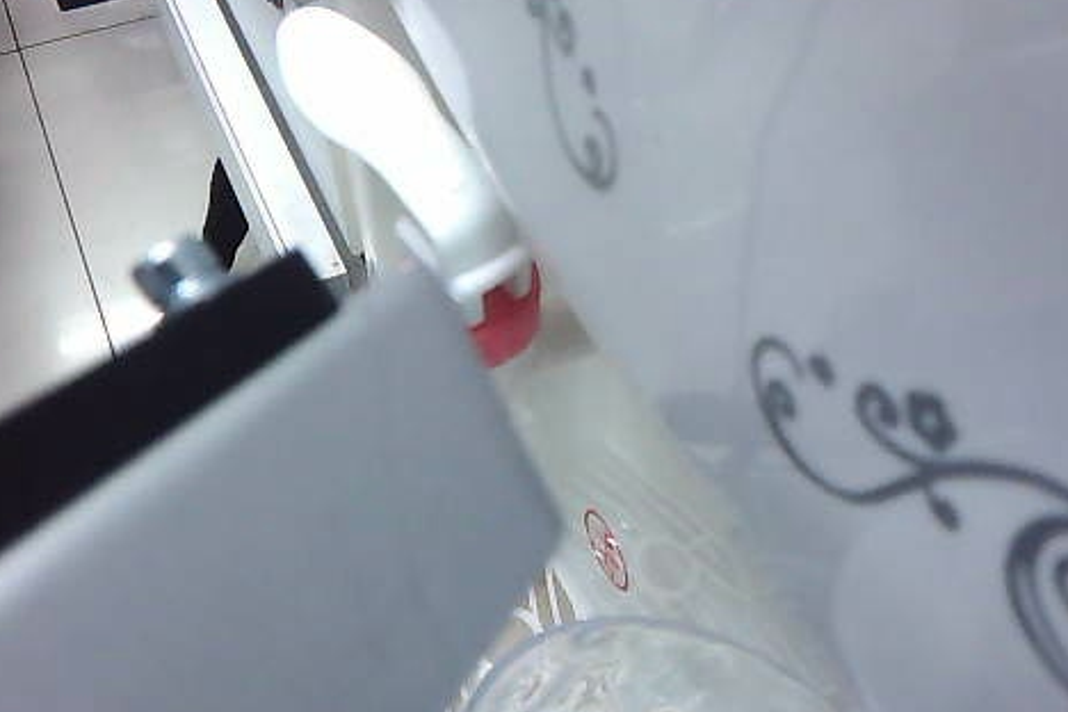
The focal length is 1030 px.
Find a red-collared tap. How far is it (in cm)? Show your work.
Pixel: (498, 313)
Edges: (298, 9), (535, 331)
Apparent span = sqrt((535 - 298)^2 + (331 - 9)^2) = 400 px
Physical span: about 6.5 cm
Depth = focal length * physical span / apparent span = 1030 * 6.5 / 400 = 16.7 cm
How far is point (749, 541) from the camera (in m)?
0.104
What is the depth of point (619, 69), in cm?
9.5
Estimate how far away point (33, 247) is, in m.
1.225
